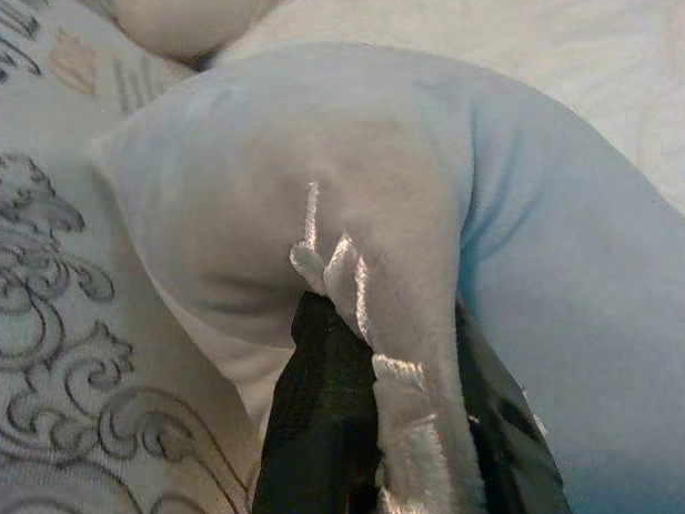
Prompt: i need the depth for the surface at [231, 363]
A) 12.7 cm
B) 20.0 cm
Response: A

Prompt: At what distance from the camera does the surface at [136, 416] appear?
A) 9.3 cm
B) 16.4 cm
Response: B

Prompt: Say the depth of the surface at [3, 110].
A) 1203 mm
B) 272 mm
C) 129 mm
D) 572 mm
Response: B

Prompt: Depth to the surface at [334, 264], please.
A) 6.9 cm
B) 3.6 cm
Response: A

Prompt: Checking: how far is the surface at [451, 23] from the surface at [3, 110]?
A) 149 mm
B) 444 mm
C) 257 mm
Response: B

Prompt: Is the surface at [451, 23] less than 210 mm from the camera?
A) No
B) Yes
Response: A

